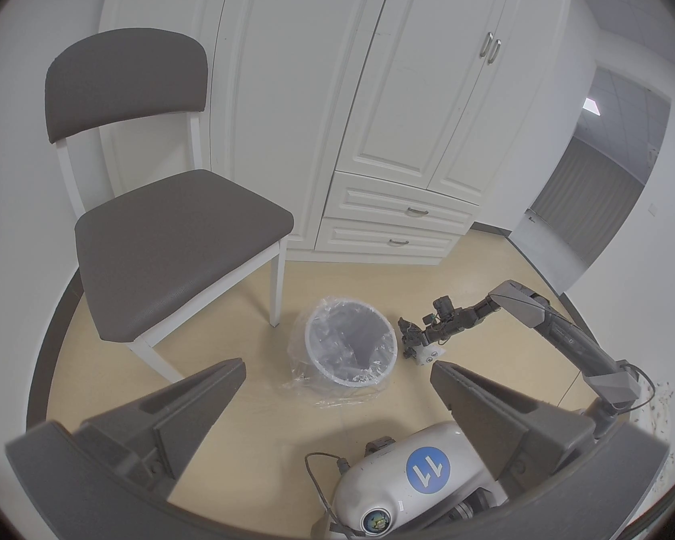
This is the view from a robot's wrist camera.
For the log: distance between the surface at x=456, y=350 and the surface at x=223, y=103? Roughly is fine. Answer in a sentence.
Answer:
They're about 1.23 m apart.
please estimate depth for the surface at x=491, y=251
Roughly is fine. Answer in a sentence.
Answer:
It's about 1.68 m away.
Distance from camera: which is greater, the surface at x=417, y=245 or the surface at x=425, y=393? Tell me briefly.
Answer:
the surface at x=417, y=245
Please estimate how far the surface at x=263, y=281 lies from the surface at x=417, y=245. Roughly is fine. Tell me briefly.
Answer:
Just about 0.77 m.
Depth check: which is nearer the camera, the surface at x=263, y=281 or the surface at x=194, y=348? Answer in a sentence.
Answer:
The surface at x=194, y=348 is nearer.
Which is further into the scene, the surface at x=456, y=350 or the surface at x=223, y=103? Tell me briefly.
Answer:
the surface at x=456, y=350
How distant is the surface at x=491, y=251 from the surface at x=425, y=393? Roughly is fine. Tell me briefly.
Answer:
About 1.64 m, straight-line.
